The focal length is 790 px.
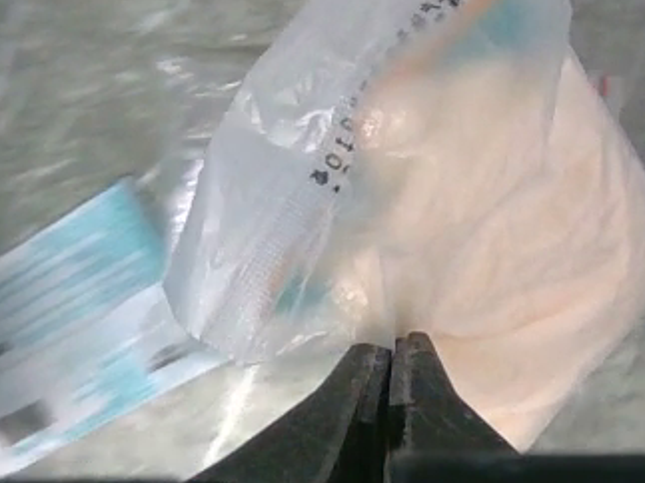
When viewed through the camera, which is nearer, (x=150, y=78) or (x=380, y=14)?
(x=380, y=14)

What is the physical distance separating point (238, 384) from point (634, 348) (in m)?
0.12

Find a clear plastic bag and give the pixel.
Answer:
(432, 176)

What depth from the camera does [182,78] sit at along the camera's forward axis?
0.731 feet

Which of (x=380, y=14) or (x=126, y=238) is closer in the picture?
(x=380, y=14)

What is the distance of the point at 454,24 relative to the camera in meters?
0.13

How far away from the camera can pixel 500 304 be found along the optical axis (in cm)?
15.6

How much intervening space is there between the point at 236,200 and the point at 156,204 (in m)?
0.09

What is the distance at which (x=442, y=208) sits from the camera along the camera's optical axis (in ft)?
0.47

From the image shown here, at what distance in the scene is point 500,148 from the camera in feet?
0.47

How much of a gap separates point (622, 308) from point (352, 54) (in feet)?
0.26

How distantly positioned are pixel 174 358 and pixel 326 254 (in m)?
0.11

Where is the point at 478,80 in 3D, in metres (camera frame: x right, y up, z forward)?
(0.028, 0.028, 0.137)

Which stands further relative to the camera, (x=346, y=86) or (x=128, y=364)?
(x=128, y=364)

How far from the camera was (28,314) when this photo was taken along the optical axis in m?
0.24

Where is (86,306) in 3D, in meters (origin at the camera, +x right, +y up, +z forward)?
(-0.068, -0.019, 0.240)

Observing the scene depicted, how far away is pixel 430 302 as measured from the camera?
0.497 feet

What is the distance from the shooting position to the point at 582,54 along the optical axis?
200 mm
